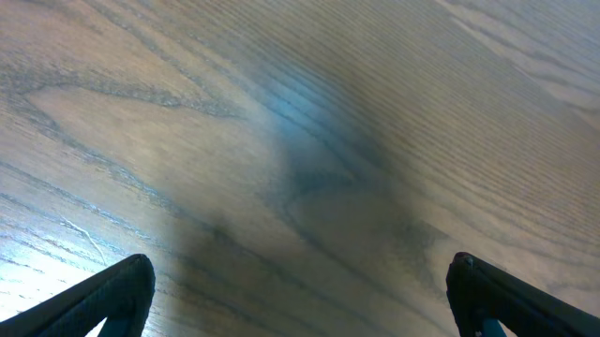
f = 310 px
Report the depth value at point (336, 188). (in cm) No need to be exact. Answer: About 19cm.
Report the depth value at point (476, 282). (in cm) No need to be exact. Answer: About 8cm.
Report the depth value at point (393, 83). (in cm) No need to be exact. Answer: About 22cm.
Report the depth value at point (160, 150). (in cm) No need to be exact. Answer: About 16cm.
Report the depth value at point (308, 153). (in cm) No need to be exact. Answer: About 19cm.
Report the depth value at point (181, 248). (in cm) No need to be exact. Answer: About 15cm.
